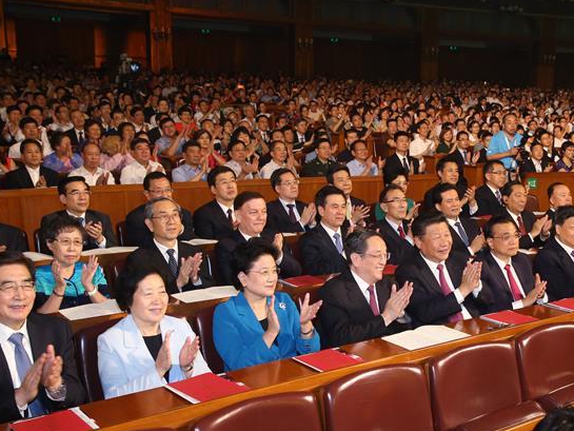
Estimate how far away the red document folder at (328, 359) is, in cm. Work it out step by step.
Edge pixels: (293, 357), (362, 360)
Actual span ≈ 26.6 cm
Apparent span = √((362 - 293)² + (360 - 357)²) = 69 px
Focal length ≈ 710 px
Depth = focal length × actual span / apparent span = 710 × 26.6 / 69 = 273.7 cm
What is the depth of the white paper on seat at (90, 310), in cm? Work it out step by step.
Edge pixels: (63, 316), (118, 305)
Actual span ≈ 24.6 cm
Apparent span = √((118 - 63)² + (316 - 305)²) = 56 px
Depth = focal length × actual span / apparent span = 710 × 24.6 / 56 = 311.9 cm
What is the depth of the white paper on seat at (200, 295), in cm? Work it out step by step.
Edge pixels: (173, 296), (238, 291)
Actual span ≈ 32.2 cm
Apparent span = √((238 - 173)² + (296 - 291)²) = 65 px
Depth = focal length × actual span / apparent span = 710 × 32.2 / 65 = 351.7 cm
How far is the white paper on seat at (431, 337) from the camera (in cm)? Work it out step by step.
Edge pixels: (382, 338), (469, 335)
Actual span ≈ 37.8 cm
Apparent span = √((469 - 382)² + (338 - 335)²) = 87 px
Depth = focal length × actual span / apparent span = 710 × 37.8 / 87 = 308.5 cm
